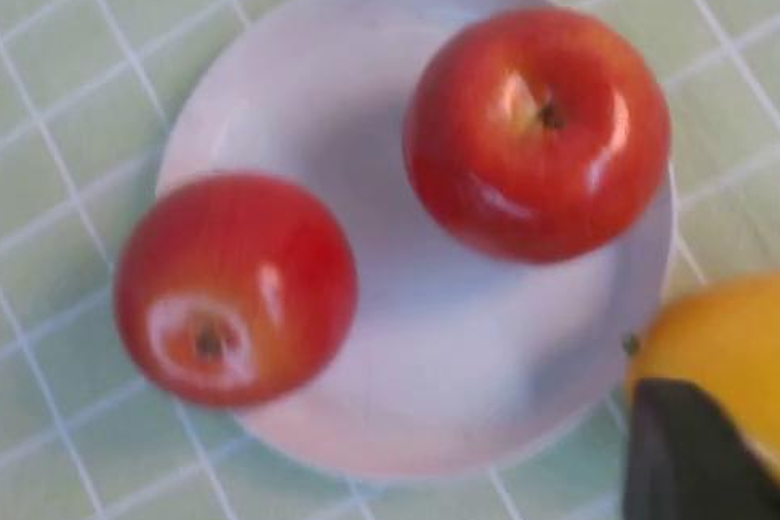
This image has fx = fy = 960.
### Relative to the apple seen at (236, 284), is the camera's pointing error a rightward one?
Yes.

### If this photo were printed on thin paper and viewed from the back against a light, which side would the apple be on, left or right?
Right.

